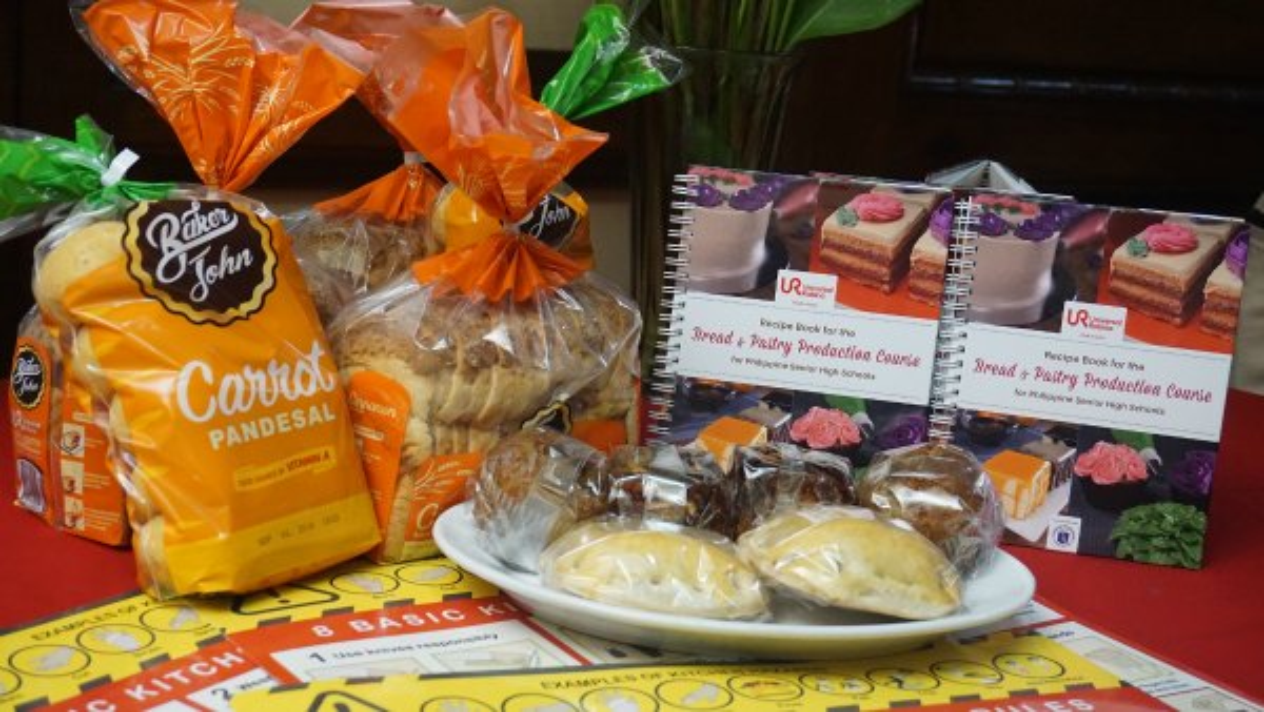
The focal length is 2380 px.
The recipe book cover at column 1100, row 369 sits 1.40 meters from the camera.
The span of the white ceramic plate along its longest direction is 0.29 meters.
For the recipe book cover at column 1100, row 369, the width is 0.16 meters.
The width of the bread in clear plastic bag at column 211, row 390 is 0.12 meters.
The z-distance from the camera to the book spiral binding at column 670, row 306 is 1.47 meters.
